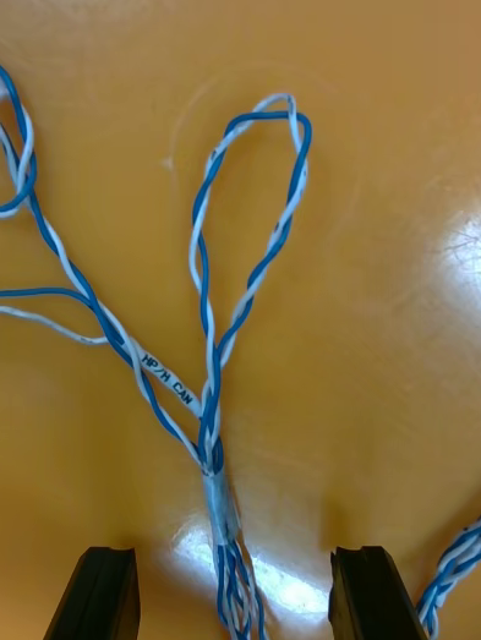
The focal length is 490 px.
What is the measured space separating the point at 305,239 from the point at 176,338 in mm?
30

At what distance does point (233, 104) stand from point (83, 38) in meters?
0.025

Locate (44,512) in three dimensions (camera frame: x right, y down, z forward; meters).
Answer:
(-0.043, 0.042, 0.104)

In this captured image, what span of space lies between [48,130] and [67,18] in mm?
17

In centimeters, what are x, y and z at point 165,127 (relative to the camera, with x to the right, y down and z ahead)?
(-1.2, -3.1, 7.9)

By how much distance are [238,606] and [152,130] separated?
0.104 meters

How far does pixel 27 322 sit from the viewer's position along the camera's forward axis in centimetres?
9.0

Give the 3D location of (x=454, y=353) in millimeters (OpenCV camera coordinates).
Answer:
(41, 6, 92)

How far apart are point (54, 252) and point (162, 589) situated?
8.1 centimetres

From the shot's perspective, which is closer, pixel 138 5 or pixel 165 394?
pixel 138 5

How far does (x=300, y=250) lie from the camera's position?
0.086m

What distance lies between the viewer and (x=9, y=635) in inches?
4.60

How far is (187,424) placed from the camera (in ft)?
0.317

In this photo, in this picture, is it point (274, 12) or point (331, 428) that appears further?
point (331, 428)

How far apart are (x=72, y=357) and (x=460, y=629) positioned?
0.111 meters

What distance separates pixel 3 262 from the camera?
86 millimetres

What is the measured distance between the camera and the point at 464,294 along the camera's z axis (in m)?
0.088

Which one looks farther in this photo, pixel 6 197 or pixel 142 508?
pixel 142 508

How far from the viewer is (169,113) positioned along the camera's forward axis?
0.256 feet

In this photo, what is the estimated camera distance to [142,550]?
10.8 cm

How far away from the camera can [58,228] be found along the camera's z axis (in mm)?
84
